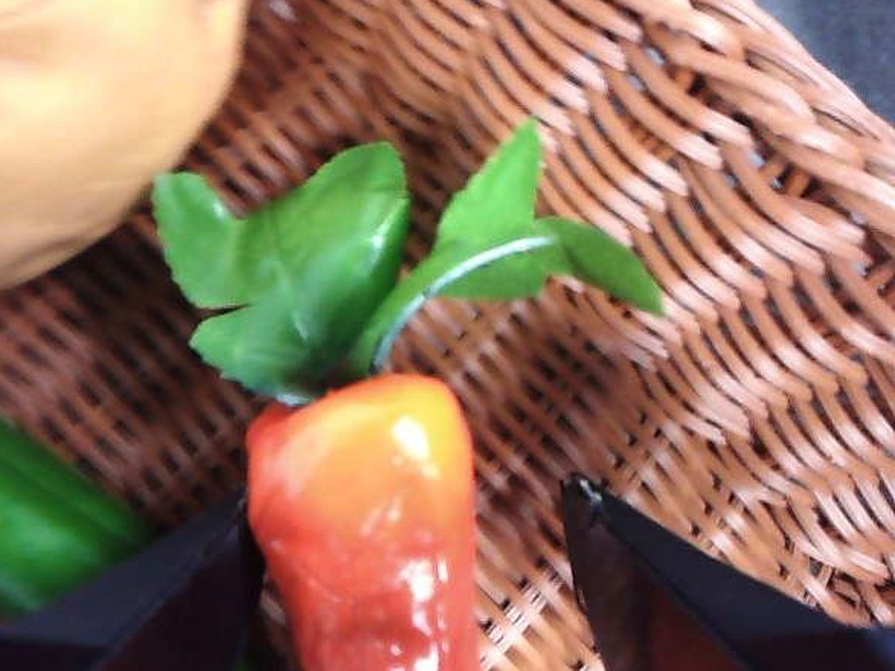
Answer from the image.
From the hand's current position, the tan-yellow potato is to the left.
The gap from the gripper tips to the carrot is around 0.039 m.
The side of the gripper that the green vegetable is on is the left.
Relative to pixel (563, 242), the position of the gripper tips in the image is lower.
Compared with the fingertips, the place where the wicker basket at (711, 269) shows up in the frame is higher.
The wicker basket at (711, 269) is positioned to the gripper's right.
